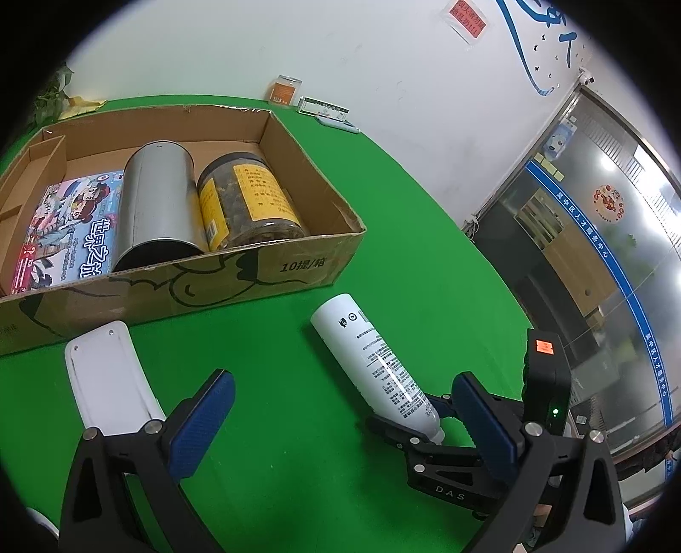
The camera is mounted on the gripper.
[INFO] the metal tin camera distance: 5.4 inches
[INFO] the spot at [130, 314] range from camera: 5.7 inches
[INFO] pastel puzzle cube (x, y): no pastel puzzle cube in this image
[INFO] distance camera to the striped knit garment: striped knit garment not found
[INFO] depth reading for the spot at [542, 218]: 62.5 inches
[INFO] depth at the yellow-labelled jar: 6.9 inches
